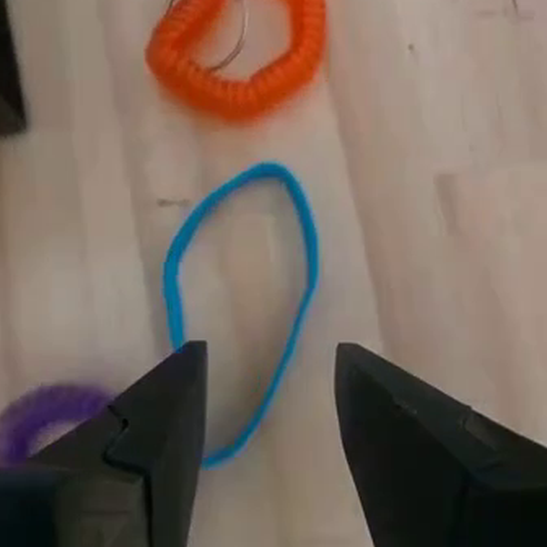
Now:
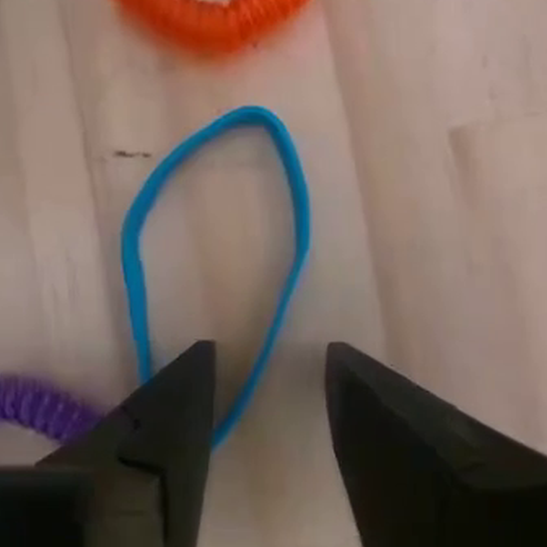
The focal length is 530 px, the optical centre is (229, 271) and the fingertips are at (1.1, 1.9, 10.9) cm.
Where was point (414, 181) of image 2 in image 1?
[407, 220]
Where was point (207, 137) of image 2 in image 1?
[233, 187]
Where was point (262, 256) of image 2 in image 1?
[280, 286]
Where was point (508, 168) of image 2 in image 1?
[489, 208]
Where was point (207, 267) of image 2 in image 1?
[234, 295]
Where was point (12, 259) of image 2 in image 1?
[73, 290]
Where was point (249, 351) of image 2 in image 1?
[270, 364]
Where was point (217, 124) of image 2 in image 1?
[241, 177]
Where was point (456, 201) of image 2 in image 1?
[444, 236]
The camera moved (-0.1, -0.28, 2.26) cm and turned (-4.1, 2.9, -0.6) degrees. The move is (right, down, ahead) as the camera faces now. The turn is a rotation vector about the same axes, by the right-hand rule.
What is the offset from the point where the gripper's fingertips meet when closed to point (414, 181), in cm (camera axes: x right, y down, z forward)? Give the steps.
Match in image 1: (407, 220)
Lens distortion: small
Corrected for the turn = (407, 220) rotated by (4.1, -2.9, 0.6) degrees = (380, 184)
Parallax in x = 380 - 414 = -34 px
Pixels from centre = 380 - 229 = 151 px
Depth = (focal length * move right - pixels from centre * move ahead) / parallax = (530 * (-0.1) - 151 * 2.26) / (-34) = (-53 - 341.26) / (-34) = -394.26 / (-34) = 11.6 cm
Right of the camera = (x - centre x) * depth / focal length = (414 - 229) * 11.6 / 530 = 4.0 cm
Down from the camera = (y - centre y) * depth / focal length = (181 - 271) * 11.6 / 530 = -2.0 cm
From the fingertips = (right, down, depth) - fingertips = (4.0, -2.0, 11.6) - (1.1, 1.9, 10.9) = (2.9, -3.9, 0.7) cm
Between the fingers? no
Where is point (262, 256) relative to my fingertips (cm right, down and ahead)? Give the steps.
Match in image 1: (280, 286)
Lens distortion: small
Corrected for the turn = (280, 286) rotated by (4.1, -2.9, 0.6) degrees = (253, 248)
Parallax in x = 253 - 262 = -9 px, too small to triangulate
Depth: about 11.3 cm
Right of the camera = (x - centre x) * depth / focal length = (262 - 229) * 11.3 / 530 = 0.7 cm
Down from the camera = (y - centre y) * depth / focal length = (256 - 271) * 11.3 / 530 = -0.3 cm
From the fingertips = (right, down, depth) - fingertips = (0.7, -0.3, 11.3) - (1.1, 1.9, 10.9) = (-0.4, -2.2, 0.4) cm
Between the fingers? no
